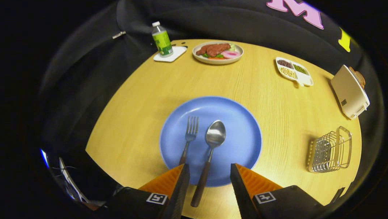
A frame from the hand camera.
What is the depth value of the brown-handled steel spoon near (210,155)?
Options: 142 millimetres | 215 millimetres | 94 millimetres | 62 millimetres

215 millimetres

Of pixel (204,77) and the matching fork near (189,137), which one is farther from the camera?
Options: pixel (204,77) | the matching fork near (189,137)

pixel (204,77)

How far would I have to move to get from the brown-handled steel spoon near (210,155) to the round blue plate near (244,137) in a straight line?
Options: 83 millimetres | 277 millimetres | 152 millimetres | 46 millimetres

83 millimetres

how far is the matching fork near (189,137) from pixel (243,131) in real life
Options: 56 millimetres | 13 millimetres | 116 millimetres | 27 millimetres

116 millimetres

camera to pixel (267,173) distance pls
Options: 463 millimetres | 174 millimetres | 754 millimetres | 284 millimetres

174 millimetres

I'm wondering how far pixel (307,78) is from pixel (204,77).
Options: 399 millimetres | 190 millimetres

399 millimetres

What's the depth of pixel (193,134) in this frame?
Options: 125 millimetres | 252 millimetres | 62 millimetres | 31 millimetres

252 millimetres

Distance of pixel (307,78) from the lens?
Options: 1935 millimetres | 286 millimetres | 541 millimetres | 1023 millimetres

286 millimetres

